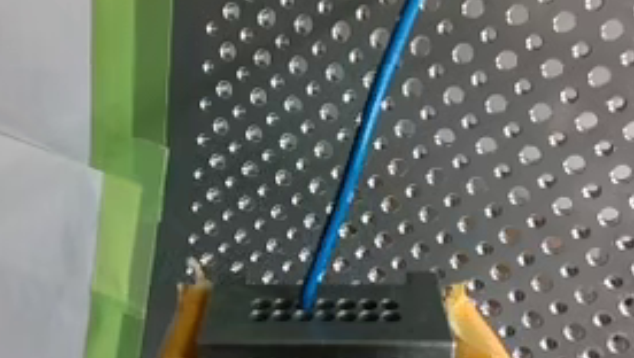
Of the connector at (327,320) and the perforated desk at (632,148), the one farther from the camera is the perforated desk.
